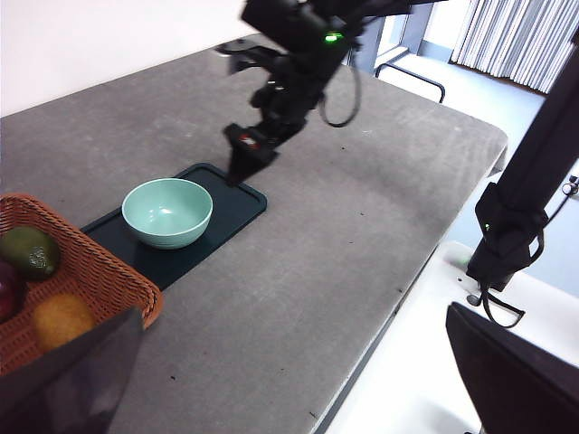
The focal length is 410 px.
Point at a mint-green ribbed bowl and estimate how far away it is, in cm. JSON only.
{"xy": [167, 212], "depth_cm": 63.1}
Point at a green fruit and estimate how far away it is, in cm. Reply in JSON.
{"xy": [27, 248], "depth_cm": 48.7}
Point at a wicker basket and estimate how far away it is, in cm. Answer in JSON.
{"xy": [89, 273], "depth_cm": 50.8}
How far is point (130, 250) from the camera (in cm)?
58.6
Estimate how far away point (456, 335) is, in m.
0.115
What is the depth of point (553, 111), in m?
0.438
